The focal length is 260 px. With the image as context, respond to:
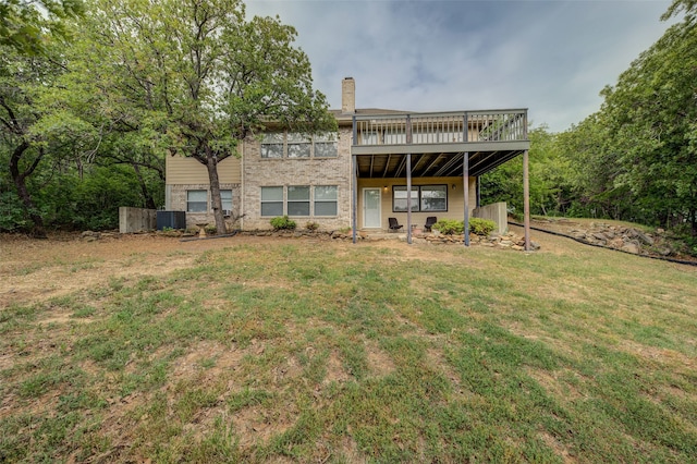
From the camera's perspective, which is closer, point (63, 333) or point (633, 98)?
point (63, 333)

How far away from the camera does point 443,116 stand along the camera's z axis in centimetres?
891

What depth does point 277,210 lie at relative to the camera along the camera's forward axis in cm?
1220

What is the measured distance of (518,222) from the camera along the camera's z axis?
552 inches

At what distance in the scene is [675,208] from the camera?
11820 millimetres

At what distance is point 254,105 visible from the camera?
8.98 meters

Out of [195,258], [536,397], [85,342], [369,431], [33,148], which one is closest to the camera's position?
[369,431]

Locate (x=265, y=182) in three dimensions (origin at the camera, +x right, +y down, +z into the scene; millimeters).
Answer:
(-3914, -2328, 12125)

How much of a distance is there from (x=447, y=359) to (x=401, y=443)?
3.63 feet

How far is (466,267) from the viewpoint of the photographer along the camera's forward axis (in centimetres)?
584

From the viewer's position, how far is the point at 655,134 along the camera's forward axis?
32.5 ft

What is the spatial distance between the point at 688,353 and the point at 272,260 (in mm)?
6604

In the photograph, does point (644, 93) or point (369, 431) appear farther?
point (644, 93)

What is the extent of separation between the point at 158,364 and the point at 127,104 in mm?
9695

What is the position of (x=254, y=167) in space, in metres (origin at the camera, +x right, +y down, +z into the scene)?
(-4.43, -3.05, 12.14)

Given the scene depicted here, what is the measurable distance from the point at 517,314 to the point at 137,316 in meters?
5.21

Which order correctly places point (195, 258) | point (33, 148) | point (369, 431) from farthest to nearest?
point (33, 148)
point (195, 258)
point (369, 431)

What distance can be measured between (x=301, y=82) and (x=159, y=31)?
4.60 metres

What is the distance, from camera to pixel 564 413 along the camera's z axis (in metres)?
2.01

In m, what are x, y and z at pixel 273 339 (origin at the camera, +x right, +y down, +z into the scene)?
(-0.84, 1.21, 2.92)

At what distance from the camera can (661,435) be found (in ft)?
6.07

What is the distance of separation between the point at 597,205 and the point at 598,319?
23798mm

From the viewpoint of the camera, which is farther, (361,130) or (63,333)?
(361,130)
